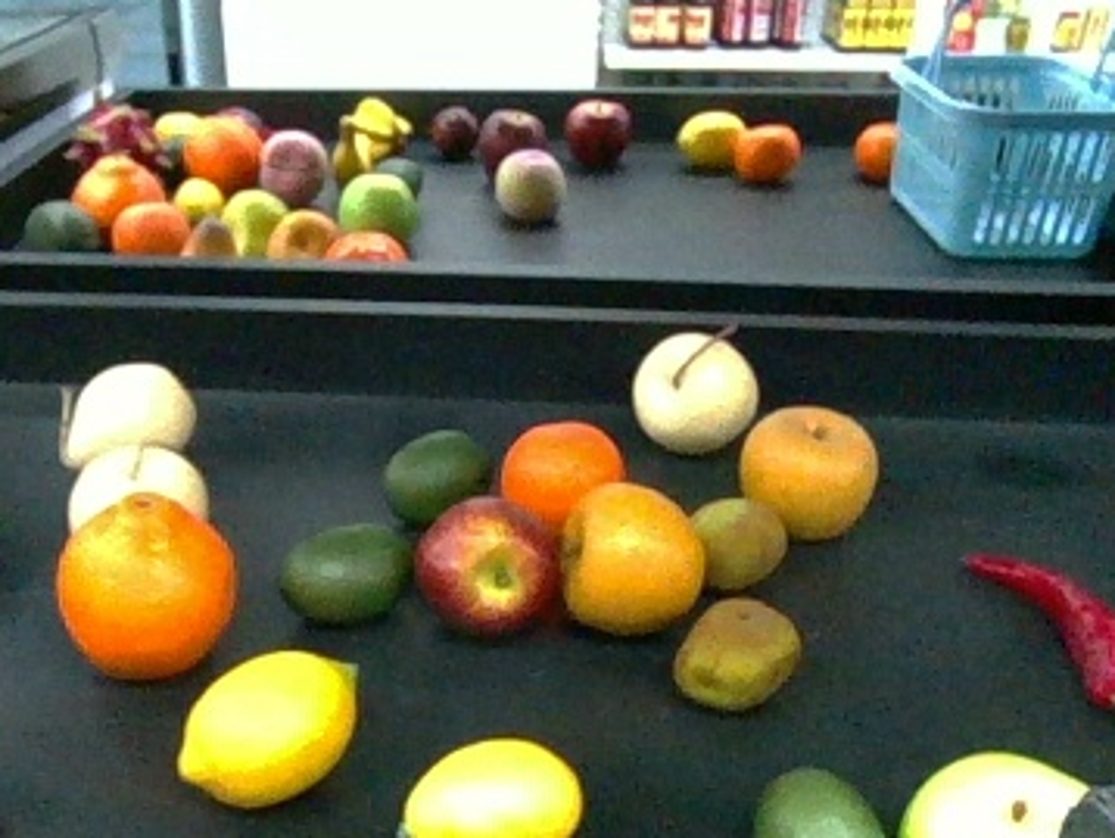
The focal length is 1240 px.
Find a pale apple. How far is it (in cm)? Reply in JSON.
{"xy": [696, 394], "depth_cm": 95.2}
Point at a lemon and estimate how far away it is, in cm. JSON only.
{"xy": [487, 802], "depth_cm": 59.1}
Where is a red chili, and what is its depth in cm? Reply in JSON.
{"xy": [1072, 637], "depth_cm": 74.8}
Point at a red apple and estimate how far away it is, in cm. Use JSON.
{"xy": [487, 568], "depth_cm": 74.3}
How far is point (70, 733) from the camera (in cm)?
69.5
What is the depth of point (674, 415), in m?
0.959
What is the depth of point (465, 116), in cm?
181.5
